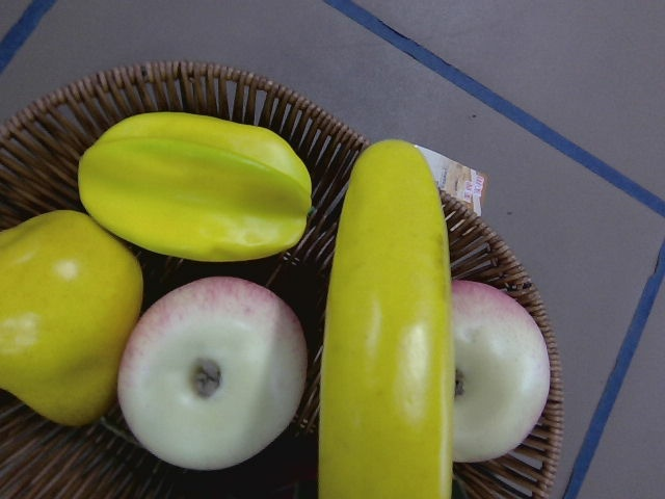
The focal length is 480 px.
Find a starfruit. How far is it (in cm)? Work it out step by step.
Position in the image: (192, 187)
Edge pixels: (78, 165), (310, 209)
Apparent size = √((310 - 78)² + (209 - 165)²) = 236 px
Physical size ≈ 10.3 cm
Depth = focal length × physical size / apparent size = 480 × 10.3 / 236 = 20.9 cm
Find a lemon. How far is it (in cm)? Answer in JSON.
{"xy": [62, 313], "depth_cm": 18.2}
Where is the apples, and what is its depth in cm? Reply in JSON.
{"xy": [213, 374], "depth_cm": 18.5}
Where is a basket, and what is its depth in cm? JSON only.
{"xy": [209, 83], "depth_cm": 23.4}
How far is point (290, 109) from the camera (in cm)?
24.1
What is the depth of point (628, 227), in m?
0.317
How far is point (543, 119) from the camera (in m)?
0.313
